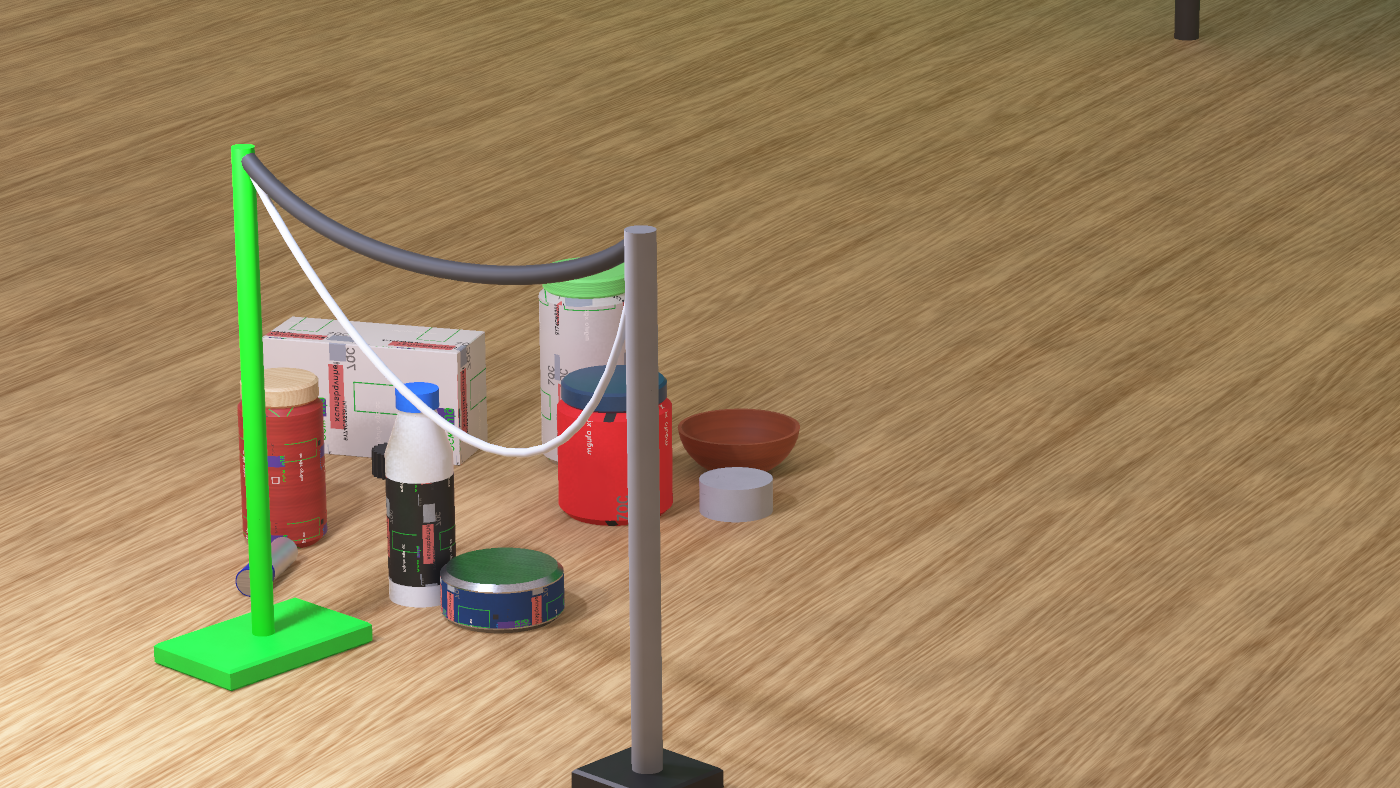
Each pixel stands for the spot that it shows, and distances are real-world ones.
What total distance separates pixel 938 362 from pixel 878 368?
5.3 cm

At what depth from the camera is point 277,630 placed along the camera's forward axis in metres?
2.714

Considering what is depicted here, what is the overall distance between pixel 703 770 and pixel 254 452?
40.2 centimetres

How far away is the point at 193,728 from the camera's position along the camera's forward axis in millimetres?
2586

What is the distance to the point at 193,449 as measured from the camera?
10.327ft

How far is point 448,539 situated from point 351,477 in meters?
0.299

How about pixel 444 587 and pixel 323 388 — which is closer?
pixel 444 587

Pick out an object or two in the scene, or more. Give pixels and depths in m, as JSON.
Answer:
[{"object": "bottle", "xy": [418, 501], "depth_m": 2.776}, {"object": "can", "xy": [502, 590], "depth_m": 2.736}]

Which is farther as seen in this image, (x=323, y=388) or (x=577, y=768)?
(x=323, y=388)

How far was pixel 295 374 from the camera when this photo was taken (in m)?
2.913

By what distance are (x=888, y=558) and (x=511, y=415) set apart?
0.453 meters

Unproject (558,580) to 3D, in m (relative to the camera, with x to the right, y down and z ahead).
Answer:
(-0.097, 0.127, 2.760)

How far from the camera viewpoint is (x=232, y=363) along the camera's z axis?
337.3 centimetres

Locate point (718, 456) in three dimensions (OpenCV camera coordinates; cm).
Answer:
(1.4, 4.7, 304.3)

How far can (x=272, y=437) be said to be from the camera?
2886 mm

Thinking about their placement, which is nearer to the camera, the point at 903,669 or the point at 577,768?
the point at 577,768

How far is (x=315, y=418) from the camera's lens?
2898 millimetres

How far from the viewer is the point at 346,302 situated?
3.551 m
